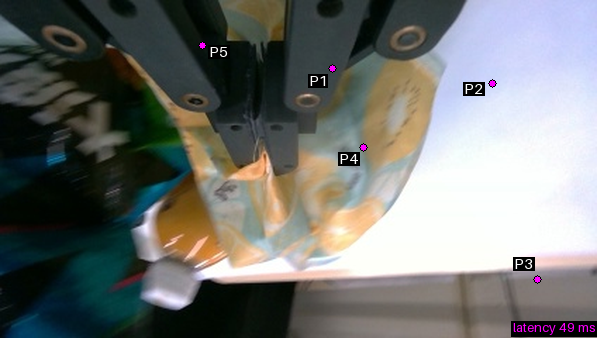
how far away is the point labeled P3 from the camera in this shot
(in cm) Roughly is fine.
120

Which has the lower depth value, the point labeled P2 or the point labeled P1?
point labeled P1

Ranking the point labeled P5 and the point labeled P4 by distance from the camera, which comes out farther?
point labeled P4

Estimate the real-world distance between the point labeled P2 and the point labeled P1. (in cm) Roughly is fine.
20

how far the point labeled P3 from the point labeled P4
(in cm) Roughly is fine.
149

